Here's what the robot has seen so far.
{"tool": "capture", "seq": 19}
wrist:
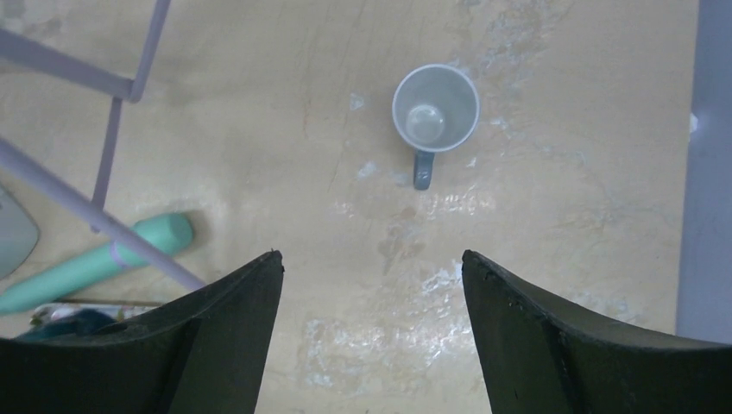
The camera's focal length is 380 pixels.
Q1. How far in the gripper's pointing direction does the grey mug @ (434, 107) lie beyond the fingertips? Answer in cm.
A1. Approx. 25.0 cm.

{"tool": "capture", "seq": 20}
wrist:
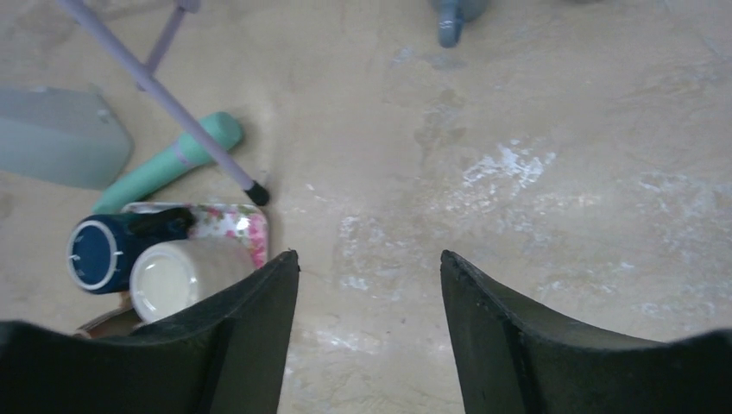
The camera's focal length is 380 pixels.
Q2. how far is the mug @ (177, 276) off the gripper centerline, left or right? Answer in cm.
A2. Probably 17.6 cm to the left.

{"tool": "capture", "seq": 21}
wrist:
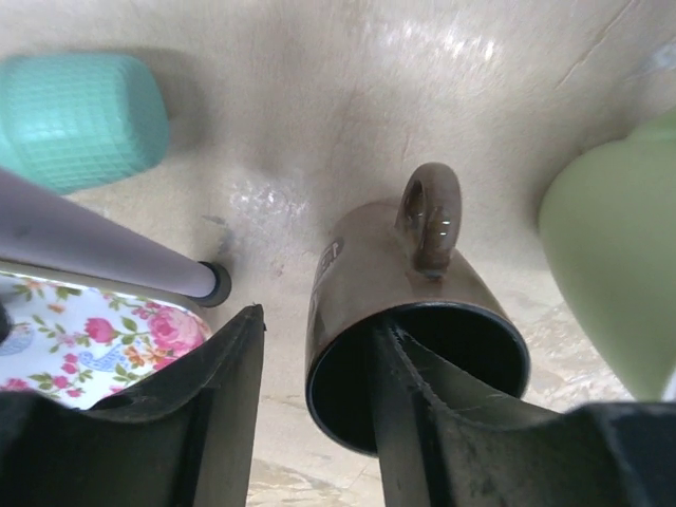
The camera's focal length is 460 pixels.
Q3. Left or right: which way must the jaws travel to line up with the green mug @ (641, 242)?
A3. I'd say right.

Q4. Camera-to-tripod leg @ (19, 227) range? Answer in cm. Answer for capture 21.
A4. Its depth is about 7.0 cm.

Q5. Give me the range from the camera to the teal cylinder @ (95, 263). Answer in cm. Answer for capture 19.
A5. Its depth is about 36.3 cm.

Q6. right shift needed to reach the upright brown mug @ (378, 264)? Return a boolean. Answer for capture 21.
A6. True

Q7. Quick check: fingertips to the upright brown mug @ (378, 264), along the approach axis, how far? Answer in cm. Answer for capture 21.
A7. Approximately 0.7 cm.

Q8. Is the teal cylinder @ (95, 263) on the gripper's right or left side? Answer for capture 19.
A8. Pretty sure it's left.

